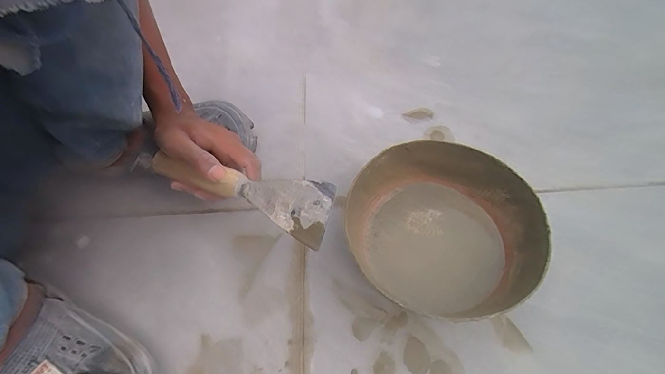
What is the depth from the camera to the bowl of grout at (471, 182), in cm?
34.2
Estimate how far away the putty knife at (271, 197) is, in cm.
33.7
